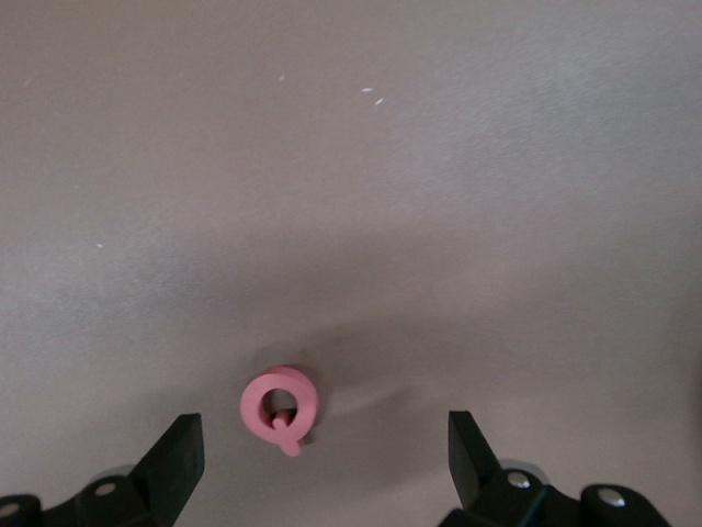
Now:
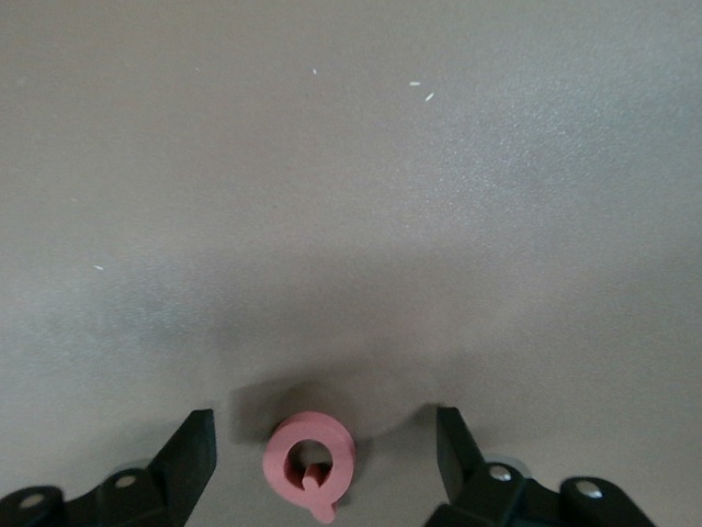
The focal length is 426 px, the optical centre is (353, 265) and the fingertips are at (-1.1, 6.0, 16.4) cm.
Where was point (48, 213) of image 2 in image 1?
[54, 198]
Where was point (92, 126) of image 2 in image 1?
[90, 122]
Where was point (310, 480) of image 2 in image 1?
[280, 421]
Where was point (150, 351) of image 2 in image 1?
[145, 316]
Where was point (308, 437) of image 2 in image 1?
[279, 387]
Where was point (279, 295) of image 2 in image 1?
[254, 270]
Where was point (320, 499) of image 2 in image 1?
[288, 436]
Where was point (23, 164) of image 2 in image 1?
[30, 155]
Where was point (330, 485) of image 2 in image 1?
[296, 425]
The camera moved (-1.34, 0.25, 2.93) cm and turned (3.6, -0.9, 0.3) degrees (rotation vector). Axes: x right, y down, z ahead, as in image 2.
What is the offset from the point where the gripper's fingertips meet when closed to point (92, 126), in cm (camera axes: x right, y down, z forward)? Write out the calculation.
Same point in image 1: (90, 122)
Lens distortion: small
Without the rotation = (90, 122) rotated by (-3.6, 0.9, -0.3) degrees = (103, 154)
Parallax in y = 154 - 126 = 28 px
Pixels from centre = 154 - 265 = -111 px
Depth = (focal length * move down - pixels from centre * move ahead) / parallax = (426 * 0.25 - (-111) * 2.93) / 28 = (106.5 - (-325.23)) / 28 = 431.73 / 28 = 15.4 cm
Right of the camera ≈ -9.6 cm
Down from the camera ≈ -5.1 cm
Offset = (right, down, depth) - fingertips = (-9.6, -5.1, 15.4) - (-1.1, 6.0, 16.4) = (-8.5, -11.1, -1.0) cm
Between the fingers? no
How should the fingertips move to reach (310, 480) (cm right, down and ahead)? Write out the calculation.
Same point in image 1: (280, 421)
Lens distortion: small
Without the rotation = (280, 421) rotated by (-3.6, 0.9, -0.3) degrees = (286, 452)
Parallax in y = 452 - 480 = -28 px
Pixels from centre = 452 - 265 = 187 px
Depth = (focal length * move down - pixels from centre * move ahead) / parallax = (426 * 0.25 - 187 * 2.93) / (-28) = (106.5 - 547.91) / (-28) = -441.41 / (-28) = 15.8 cm
Right of the camera = (x - centre x) * depth / focal length = (310 - 353) * 15.8 / 426 = -1.6 cm
Down from the camera = (y - centre y) * depth / focal length = (480 - 265) * 15.8 / 426 = 8.0 cm
Offset = (right, down, depth) - fingertips = (-1.6, 8.0, 15.8) - (-1.1, 6.0, 16.4) = (-0.5, 2.0, -0.6) cm
Between the fingers? no
